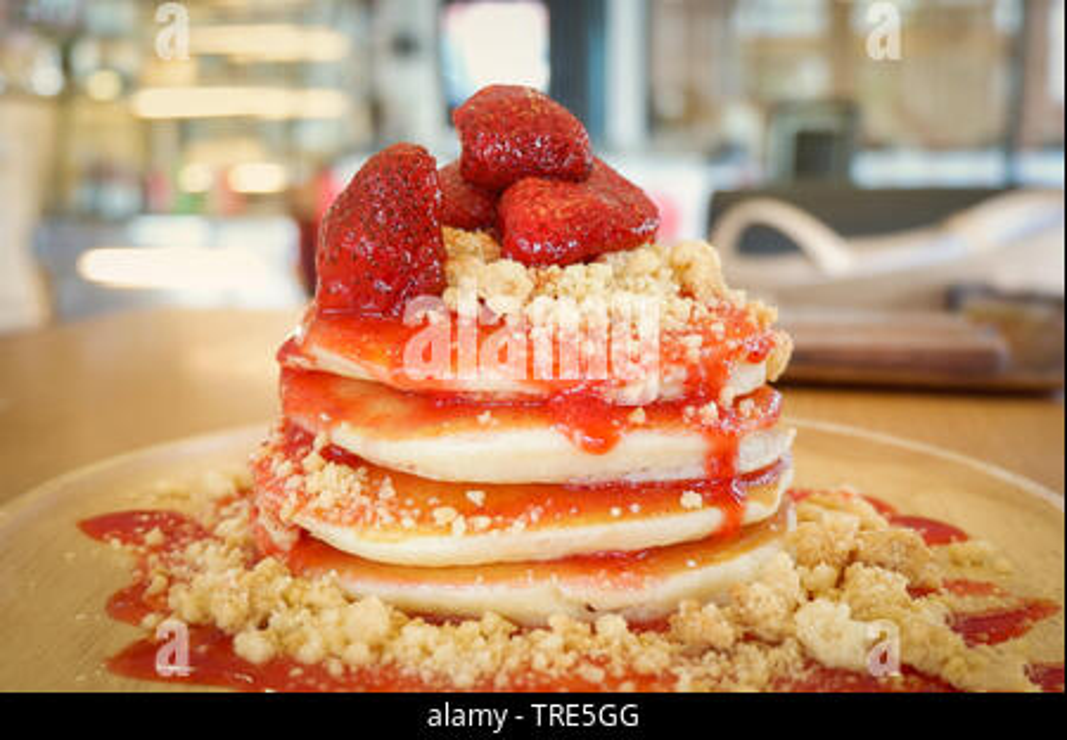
The estimated width of the pancake stack is 103 mm.
A grasp on the strawberry half at (382, 235) requires a jaw opening of about 26 mm.
Physically, the pancake at (492, 513) is about 98 mm in length.
The distance between the lens and the pancake stack is 285 mm.
